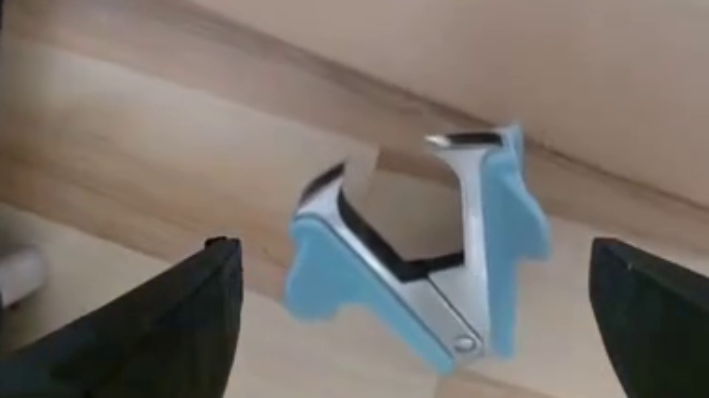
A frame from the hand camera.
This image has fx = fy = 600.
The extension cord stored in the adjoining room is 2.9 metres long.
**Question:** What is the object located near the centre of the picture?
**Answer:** A staple remover.

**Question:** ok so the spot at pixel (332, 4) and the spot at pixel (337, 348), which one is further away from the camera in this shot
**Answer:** The spot at pixel (337, 348)

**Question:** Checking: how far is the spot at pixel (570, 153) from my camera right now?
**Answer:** 13cm

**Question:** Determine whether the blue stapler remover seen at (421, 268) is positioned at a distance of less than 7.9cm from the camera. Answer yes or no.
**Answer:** No

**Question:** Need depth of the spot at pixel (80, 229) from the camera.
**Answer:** 16cm

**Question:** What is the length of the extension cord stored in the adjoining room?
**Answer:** 2.9 metres.

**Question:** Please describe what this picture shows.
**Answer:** The picture shows a light-blue and silver staple remover lying open on a wooden surface, with a dark gripper finger on either side.

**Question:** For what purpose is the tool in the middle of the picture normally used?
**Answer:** It is normally used to pull staples out of paper.

